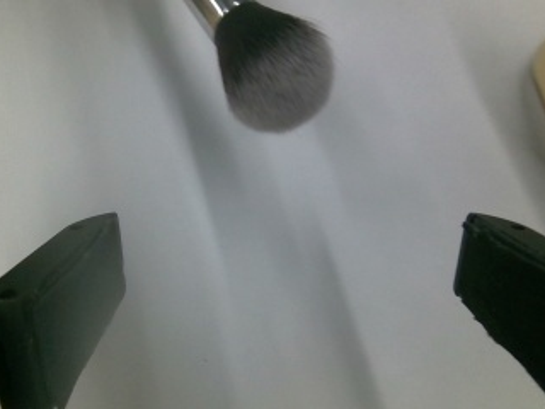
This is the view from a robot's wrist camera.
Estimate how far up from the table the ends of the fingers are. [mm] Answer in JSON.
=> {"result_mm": 64}
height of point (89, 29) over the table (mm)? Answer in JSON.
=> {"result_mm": 0}
